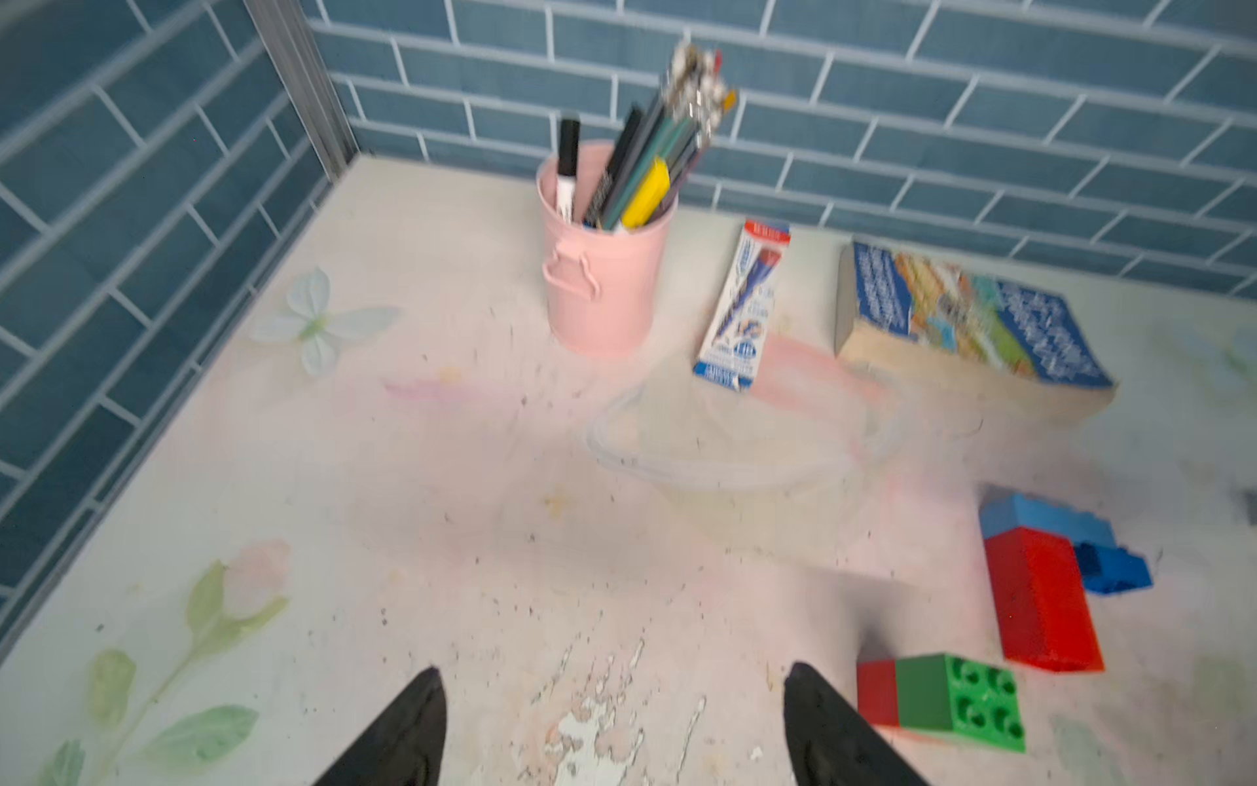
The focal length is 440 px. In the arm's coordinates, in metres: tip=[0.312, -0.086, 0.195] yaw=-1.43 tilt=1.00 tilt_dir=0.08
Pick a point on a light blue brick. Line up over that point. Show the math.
Light blue brick: pixel (1015, 511)
Where the gripper would land: (580, 687)
Gap right in the image ≈ 0.290 m
Gap up in the image ≈ 0.097 m
Image right, in the arm's axes = (cos(yaw), sin(yaw)) = (cos(-1.43), sin(-1.43)) = (0.140, -0.990)
Image up, in the arm's axes = (-sin(yaw), cos(yaw)) = (0.990, 0.140)
Move = gap right × image right + gap up × image up = 0.290 × (0.140, -0.990) + 0.097 × (0.990, 0.140) = (0.137, -0.274) m
Target = tip + move = (0.312, -0.086) + (0.137, -0.274) = (0.449, -0.360) m
Length of the move = √(0.137² + (-0.274)²) = 0.306 m
Lined up to begin with (within 0.02 m)? 0.306 ≥ 0.02, so no
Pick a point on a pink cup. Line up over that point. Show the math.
Pink cup: pixel (600, 268)
Where the gripper would land: (580, 687)
Gap right in the image ≈ 0.000 m
Gap up in the image ≈ 0.233 m
Image right, in the arm's axes = (cos(yaw), sin(yaw)) = (cos(-1.43), sin(-1.43)) = (0.140, -0.990)
Image up, in the arm's axes = (-sin(yaw), cos(yaw)) = (0.990, 0.140)
Move = gap right × image right + gap up × image up = 0.000 × (0.140, -0.990) + 0.233 × (0.990, 0.140) = (0.231, 0.033) m
Target = tip + move = (0.312, -0.086) + (0.231, 0.033) = (0.543, -0.053) m
Length of the move = √(0.231² + 0.033²) = 0.233 m
Lined up to begin with (within 0.02 m)? 0.233 ≥ 0.02, so no
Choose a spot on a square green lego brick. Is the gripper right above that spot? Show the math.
Square green lego brick: pixel (958, 697)
Where the gripper would land: (580, 687)
Gap right in the image ≈ 0.171 m
Gap up in the image ≈ -0.005 m
Image right, in the arm's axes = (cos(yaw), sin(yaw)) = (cos(-1.43), sin(-1.43)) = (0.140, -0.990)
Image up, in the arm's axes = (-sin(yaw), cos(yaw)) = (0.990, 0.140)
Move = gap right × image right + gap up × image up = 0.171 × (0.140, -0.990) + (-0.005) × (0.990, 0.140) = (0.019, -0.170) m
Target = tip + move = (0.312, -0.086) + (0.019, -0.170) = (0.331, -0.256) m
Length of the move = √(0.019² + (-0.170)²) = 0.171 m
Lined up (within 0.02 m)? 0.171 ≥ 0.02, so no
